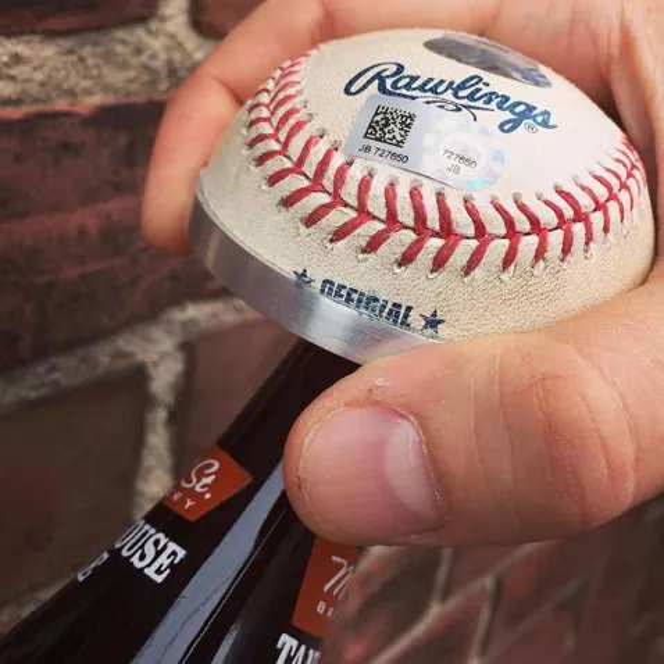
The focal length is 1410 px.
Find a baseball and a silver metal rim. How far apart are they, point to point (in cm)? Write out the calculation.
Baseball: at (436, 184), depth: about 21.8 cm
Silver metal rim: at (291, 295), depth: about 22.1 cm
Gap in the image plane: about 2.8 cm
Depth gap = 22.1 - 21.8 = 0.3 cm
Total distance = sqrt(gap in the image plane^2 + depth gap^2) = sqrt(2.8^2 + 0.3^2) = 2.8 cm
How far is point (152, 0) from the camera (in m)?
0.29
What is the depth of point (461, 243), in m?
0.22
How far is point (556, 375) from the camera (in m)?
0.21
